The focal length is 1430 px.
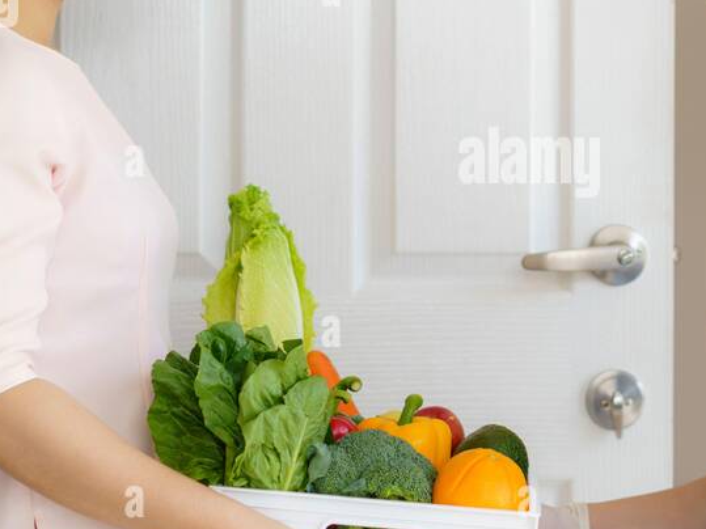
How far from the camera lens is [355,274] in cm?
176

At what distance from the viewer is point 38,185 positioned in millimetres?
1279

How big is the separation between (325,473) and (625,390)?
56 centimetres

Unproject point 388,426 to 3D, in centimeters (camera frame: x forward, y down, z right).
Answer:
(134, 15, 3)

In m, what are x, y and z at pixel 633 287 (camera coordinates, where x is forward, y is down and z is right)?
(1.70, 0.03, 0.34)

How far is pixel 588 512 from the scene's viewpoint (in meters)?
1.49

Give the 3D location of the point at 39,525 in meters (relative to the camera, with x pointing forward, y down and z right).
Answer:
(1.34, 0.23, -0.28)

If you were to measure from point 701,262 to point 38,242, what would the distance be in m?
1.12

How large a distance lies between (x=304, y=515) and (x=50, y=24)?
58 cm

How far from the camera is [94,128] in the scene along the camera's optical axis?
1.36m

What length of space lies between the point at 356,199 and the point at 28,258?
58cm

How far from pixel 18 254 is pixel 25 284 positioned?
0.03 meters

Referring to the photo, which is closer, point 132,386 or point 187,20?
point 132,386

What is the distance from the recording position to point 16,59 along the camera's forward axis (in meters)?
1.32

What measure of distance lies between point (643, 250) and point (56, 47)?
753 millimetres

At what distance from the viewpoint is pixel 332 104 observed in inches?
69.1

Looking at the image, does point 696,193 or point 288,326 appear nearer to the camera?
point 288,326

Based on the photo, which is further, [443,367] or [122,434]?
[443,367]

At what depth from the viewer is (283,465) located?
48.9 inches

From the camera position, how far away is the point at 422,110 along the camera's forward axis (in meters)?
1.74

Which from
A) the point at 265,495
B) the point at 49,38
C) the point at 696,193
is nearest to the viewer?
the point at 265,495

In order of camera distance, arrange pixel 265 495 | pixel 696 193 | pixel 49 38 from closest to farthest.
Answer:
pixel 265 495 < pixel 49 38 < pixel 696 193

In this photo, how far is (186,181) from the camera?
1.78m
